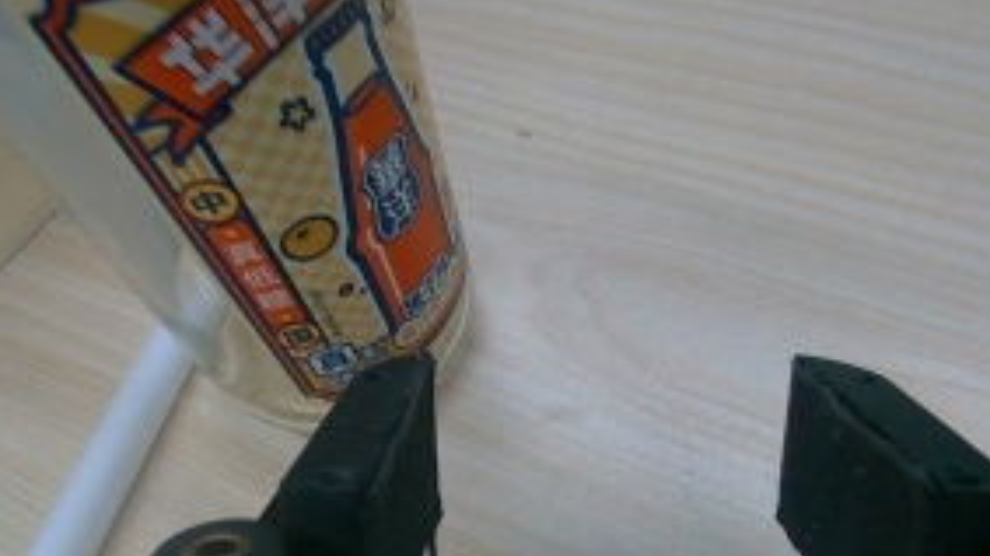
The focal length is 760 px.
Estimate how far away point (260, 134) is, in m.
0.104
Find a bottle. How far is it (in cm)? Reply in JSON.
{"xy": [278, 152], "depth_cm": 10.7}
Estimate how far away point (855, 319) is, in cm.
17.6
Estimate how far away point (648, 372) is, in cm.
17.3
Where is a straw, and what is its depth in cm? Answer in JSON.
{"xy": [96, 480], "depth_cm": 16.1}
